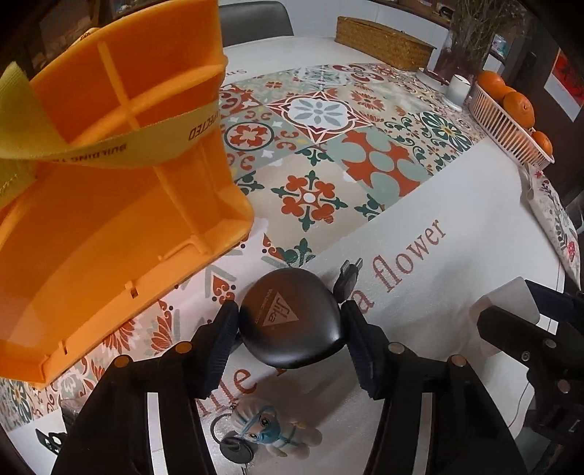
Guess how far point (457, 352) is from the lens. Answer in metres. 0.124m
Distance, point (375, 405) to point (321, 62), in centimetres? 51.3cm
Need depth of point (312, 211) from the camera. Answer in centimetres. 16.9cm
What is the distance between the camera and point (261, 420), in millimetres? 89mm
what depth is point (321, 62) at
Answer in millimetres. 326mm
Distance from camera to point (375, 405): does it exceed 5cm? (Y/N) Y
